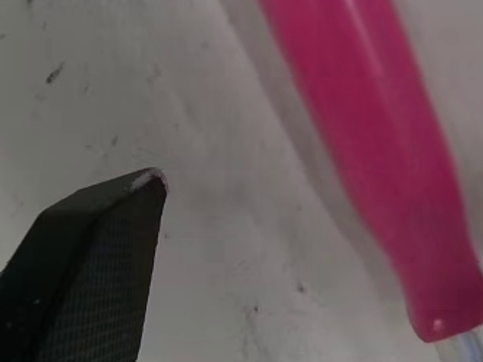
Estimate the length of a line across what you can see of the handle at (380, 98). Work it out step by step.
Physical size ≈ 1.8 cm
Endpoints: (317, 126), (421, 81)
Apparent size = √((421 - 317)² + (126 - 81)²) = 113 px
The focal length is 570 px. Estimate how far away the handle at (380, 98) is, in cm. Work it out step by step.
Depth = focal length × physical size / apparent size = 570 × 1.8 / 113 = 9.1 cm
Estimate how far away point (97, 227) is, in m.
0.072
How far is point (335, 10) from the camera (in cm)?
8.5
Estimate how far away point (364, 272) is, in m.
0.117
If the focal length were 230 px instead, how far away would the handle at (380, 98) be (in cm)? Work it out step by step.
Depth = focal length × physical size / apparent size = 230 × 1.8 / 113 = 3.7 cm
